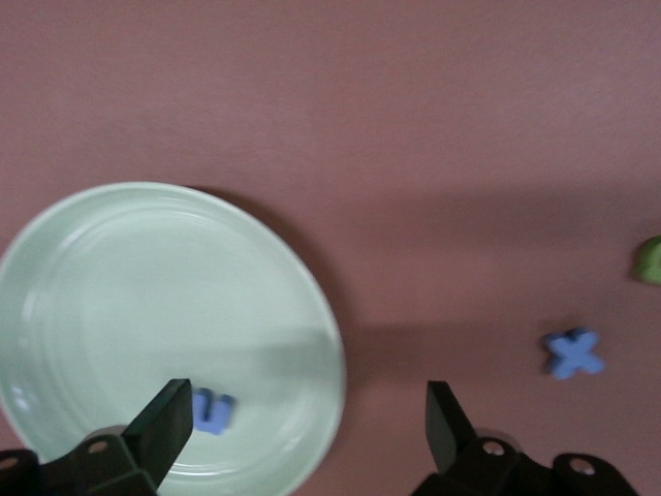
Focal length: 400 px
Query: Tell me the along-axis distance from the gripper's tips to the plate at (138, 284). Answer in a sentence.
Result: Along the tool axis, the plate at (138, 284) sits beyond the tool tip by 6.8 cm.
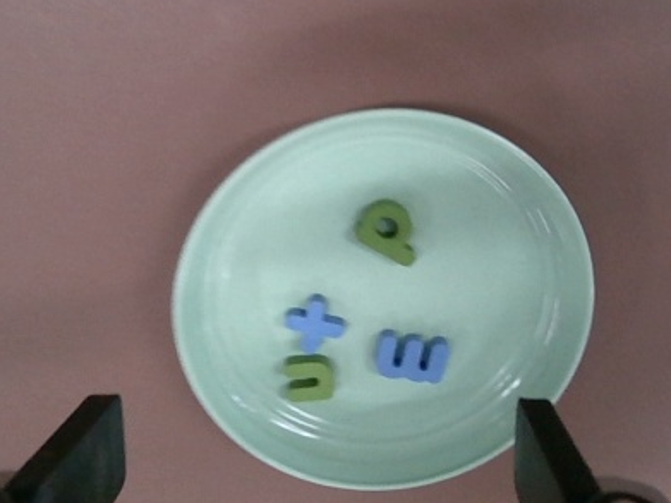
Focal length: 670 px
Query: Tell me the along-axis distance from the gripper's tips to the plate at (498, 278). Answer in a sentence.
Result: Along the tool axis, the plate at (498, 278) sits beyond the tool tip by 17.6 cm.
